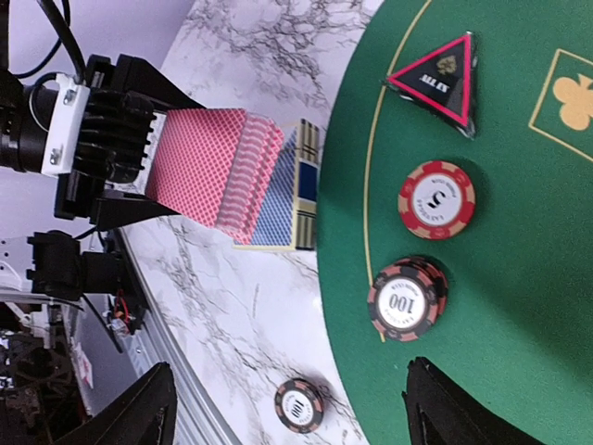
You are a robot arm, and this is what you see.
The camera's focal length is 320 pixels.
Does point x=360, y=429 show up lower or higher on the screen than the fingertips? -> lower
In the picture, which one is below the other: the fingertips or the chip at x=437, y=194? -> the fingertips
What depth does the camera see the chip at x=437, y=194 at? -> ~150 millimetres
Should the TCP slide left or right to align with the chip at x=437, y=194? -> right
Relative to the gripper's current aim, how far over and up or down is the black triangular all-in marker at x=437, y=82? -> right 84 millimetres, up 89 millimetres
